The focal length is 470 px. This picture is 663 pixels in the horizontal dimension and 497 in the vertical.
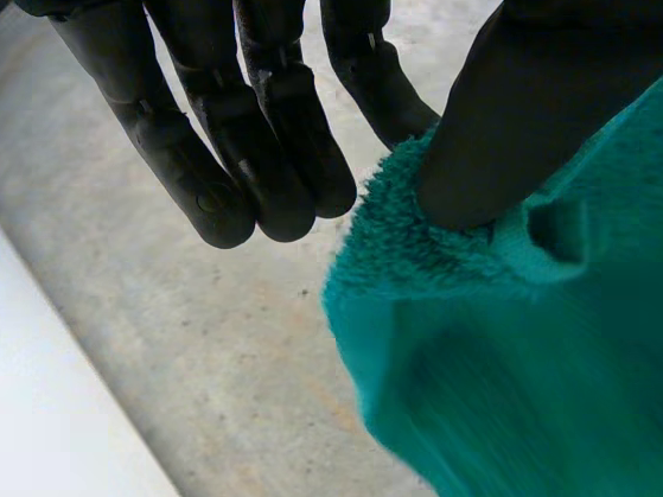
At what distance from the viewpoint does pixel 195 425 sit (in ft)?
2.058

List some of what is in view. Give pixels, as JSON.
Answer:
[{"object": "towel", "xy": [573, 363]}]

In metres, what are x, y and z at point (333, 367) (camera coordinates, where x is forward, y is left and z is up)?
(0.577, -0.003, -0.147)

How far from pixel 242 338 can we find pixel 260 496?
19.6 cm

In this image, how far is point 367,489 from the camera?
53.1cm

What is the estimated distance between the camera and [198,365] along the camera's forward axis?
0.644 metres

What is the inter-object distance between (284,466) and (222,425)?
10.1 cm

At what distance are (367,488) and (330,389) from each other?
117 millimetres

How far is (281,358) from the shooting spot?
603mm

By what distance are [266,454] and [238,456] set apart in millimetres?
39

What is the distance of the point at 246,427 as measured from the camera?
0.601 metres

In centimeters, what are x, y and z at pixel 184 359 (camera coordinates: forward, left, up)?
(65.3, 20.6, -15.6)

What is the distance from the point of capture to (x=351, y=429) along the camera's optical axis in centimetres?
55.4

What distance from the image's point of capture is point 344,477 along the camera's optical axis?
542mm

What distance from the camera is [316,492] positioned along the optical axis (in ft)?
1.794
